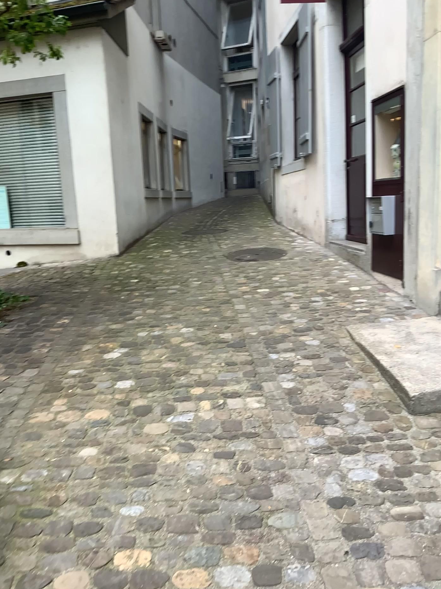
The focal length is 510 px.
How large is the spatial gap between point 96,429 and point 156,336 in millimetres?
1198

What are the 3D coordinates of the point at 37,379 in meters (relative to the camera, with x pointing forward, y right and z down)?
(3.04, -1.09, 0.51)

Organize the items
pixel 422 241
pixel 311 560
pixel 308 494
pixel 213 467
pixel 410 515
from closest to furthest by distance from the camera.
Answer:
1. pixel 311 560
2. pixel 410 515
3. pixel 308 494
4. pixel 213 467
5. pixel 422 241

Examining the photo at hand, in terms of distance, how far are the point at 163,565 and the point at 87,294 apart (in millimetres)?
3331

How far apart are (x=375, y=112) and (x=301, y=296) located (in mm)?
1756

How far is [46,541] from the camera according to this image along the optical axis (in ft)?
5.93

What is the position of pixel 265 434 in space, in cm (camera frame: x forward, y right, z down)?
(239, 21, 65)

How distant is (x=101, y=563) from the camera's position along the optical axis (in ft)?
5.63

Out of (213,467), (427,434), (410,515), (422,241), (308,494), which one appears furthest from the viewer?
(422,241)

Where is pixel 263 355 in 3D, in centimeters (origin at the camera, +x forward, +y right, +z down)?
(319, 27, 38)

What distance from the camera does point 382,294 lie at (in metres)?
4.14

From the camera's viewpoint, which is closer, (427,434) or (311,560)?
(311,560)

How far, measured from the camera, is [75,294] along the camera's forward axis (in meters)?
4.75

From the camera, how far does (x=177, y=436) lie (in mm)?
2381

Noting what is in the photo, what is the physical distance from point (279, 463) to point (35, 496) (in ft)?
3.28

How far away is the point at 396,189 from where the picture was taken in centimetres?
446

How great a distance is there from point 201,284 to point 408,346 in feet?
7.48

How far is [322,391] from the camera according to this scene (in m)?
2.73

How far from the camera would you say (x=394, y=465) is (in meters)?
2.13

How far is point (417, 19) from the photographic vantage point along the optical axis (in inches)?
136

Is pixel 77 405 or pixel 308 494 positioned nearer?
pixel 308 494

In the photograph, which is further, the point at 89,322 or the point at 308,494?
the point at 89,322

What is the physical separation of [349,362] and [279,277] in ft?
6.48
